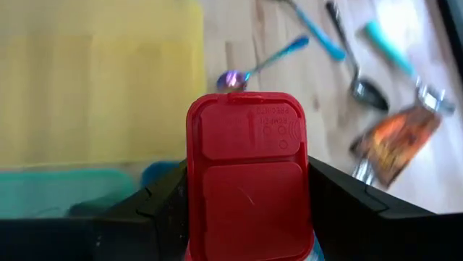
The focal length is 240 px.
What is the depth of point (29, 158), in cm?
27.1
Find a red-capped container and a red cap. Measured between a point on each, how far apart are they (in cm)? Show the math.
Red-capped container: pixel (247, 170), depth ~ 8.7 cm
Red cap: pixel (247, 217), depth ~ 8.5 cm
Offset across the image ~ 1.7 cm
Depth offset = 8.7 - 8.5 = 0.2 cm
Distance = sqrt(offset across the image**2 + depth offset**2) = sqrt(1.7**2 + 0.2**2) = 1.7 cm
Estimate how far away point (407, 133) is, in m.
0.34
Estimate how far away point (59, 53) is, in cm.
30.1
